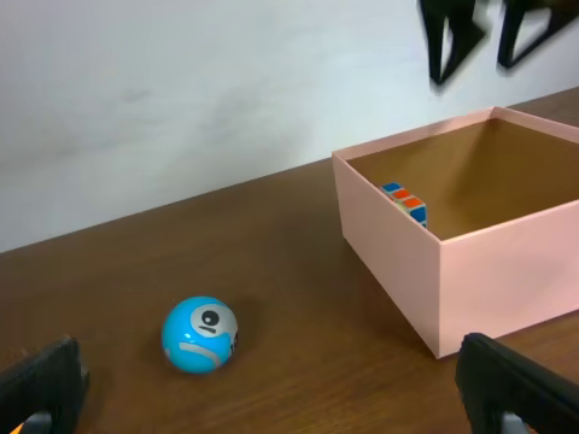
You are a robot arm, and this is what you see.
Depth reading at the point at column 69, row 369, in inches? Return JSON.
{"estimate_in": 3.4}
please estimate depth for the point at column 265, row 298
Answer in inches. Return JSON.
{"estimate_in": 15.0}
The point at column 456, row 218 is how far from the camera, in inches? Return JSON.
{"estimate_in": 17.0}
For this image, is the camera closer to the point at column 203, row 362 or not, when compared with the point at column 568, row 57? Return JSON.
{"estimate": true}
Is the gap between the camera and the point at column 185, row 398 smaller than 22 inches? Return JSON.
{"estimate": true}
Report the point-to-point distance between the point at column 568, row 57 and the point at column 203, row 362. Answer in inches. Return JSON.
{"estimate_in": 30.4}
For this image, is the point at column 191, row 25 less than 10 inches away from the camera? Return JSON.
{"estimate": false}
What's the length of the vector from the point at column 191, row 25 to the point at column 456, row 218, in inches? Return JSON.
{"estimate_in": 16.2}
